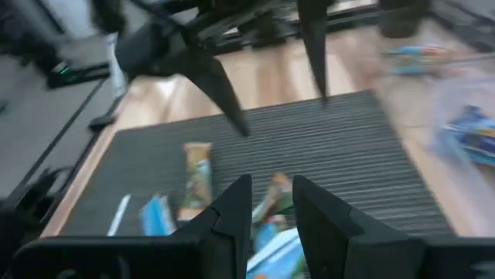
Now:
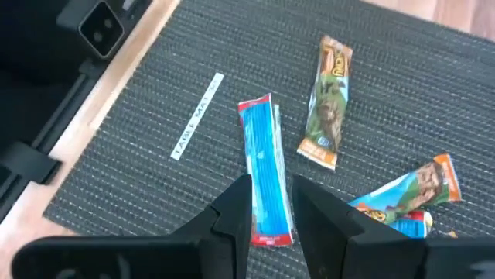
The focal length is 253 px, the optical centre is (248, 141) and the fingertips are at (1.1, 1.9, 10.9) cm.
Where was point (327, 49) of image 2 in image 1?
[187, 150]
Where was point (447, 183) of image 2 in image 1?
[287, 190]
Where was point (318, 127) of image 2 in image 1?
[190, 197]
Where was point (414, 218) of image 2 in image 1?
[268, 223]
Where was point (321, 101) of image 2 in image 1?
[191, 182]
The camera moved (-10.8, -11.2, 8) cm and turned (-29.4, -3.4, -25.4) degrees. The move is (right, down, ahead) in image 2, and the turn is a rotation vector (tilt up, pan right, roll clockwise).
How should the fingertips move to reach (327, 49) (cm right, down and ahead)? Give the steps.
Match in image 1: (187, 150)
Lens distortion: small
Without the rotation = (187, 150) rotated by (29.4, 3.4, 25.4) degrees = (228, -14)
Parallax in x = 228 - 327 = -99 px
Pixels from centre = 228 - 248 = -20 px
Depth = (focal length × move right - pixels from centre × move ahead) / parallax = (253 × (-10.8) - (-20) × 8) / (-99) = (-2732.4 - (-160)) / (-99) = -2572.4 / (-99) = 26.0 cm
Right of the camera = (x - centre x) × depth / focal length = (327 - 248) × 26.0 / 253 = 8.1 cm
Down from the camera = (y - centre y) × depth / focal length = (49 - 141) × 26.0 / 253 = -9.5 cm
From the fingertips = (right, down, depth) - fingertips = (8.1, -9.5, 26.0) - (1.1, 1.9, 10.9) = (7.0, -11.4, 15.1) cm
Would closing now pinch that exact spot? no
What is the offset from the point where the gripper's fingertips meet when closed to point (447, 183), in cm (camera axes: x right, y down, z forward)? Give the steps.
Match in image 1: (287, 190)
Lens distortion: small
Without the rotation = (287, 190) rotated by (29.4, 3.4, 25.4) degrees = (307, 77)
Parallax in x = 307 - 447 = -140 px
Pixels from centre = 307 - 248 = 59 px
Depth = (focal length × move right - pixels from centre × move ahead) / parallax = (253 × (-10.8) - 59 × 8) / (-140) = (-2732.4 - 472) / (-140) = -3204.4 / (-140) = 22.9 cm
Right of the camera ≈ 18.3 cm
Down from the camera ≈ 3.9 cm
From the fingertips = (right, down, depth) - fingertips = (18.3, 3.9, 22.9) - (1.1, 1.9, 10.9) = (17.2, 2.0, 12.0) cm
Would closing now pinch that exact spot? no
